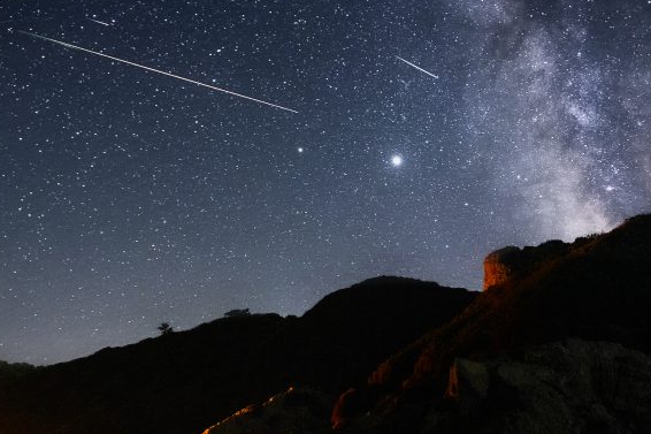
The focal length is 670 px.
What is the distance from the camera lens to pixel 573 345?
13561mm

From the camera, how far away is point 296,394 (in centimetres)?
2062

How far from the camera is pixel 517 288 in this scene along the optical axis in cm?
2103

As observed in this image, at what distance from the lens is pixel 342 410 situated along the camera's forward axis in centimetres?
1900

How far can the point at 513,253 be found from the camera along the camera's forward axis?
2881 cm

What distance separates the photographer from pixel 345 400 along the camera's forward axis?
63.3 feet

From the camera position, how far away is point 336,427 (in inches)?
672
